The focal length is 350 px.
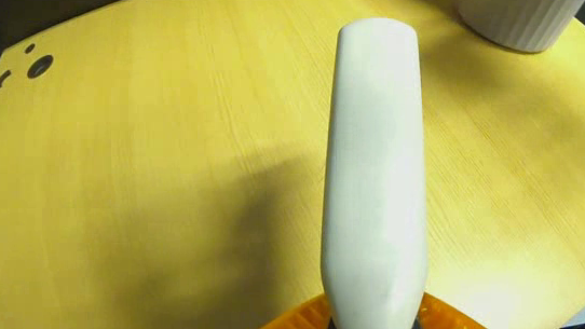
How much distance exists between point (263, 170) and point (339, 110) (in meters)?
0.196

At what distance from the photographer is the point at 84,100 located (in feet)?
1.220

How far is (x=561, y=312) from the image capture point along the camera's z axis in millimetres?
213

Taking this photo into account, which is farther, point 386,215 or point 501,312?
point 501,312

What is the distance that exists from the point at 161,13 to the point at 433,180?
18.32 inches

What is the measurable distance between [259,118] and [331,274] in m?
0.260

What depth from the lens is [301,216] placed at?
0.941 ft

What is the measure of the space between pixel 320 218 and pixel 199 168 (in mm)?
123

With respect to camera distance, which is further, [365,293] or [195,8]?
[195,8]

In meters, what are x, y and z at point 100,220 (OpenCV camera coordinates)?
(-0.186, 0.062, 0.291)

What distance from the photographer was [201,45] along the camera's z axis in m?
0.411

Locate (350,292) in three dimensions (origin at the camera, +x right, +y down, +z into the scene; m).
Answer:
(0.016, 0.045, 0.099)

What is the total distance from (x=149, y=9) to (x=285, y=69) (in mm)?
289

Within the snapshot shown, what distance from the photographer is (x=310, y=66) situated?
380mm

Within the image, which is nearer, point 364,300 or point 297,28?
point 364,300

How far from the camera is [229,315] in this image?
0.245m

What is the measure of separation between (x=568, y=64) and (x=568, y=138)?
0.599 feet

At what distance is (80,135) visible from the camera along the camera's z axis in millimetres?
345

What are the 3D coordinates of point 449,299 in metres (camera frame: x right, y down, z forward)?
(0.119, 0.127, 0.238)

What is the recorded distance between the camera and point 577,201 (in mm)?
267

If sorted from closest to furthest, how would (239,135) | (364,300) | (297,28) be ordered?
(364,300), (239,135), (297,28)

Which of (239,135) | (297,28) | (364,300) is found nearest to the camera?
(364,300)

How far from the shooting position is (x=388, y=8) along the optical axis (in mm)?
442
